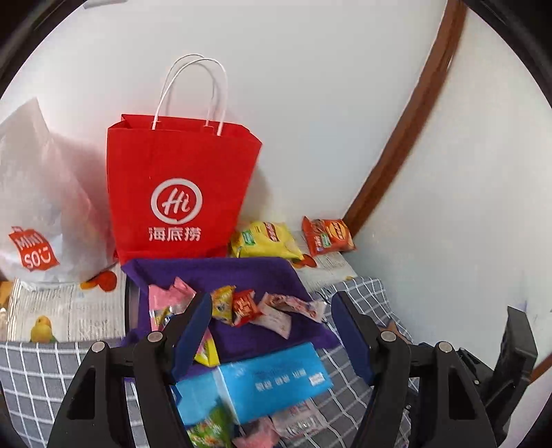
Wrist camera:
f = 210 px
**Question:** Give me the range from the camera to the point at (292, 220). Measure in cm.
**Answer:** ~63.2 centimetres

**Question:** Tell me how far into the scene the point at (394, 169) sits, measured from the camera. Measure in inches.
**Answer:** ~22.5 inches

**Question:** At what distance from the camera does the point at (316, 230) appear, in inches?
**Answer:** ~24.1 inches

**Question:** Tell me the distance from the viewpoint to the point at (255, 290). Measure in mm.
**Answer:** ~425 millimetres

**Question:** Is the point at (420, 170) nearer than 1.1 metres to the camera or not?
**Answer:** Yes

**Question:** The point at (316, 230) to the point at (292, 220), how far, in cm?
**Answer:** ~7.8 centimetres

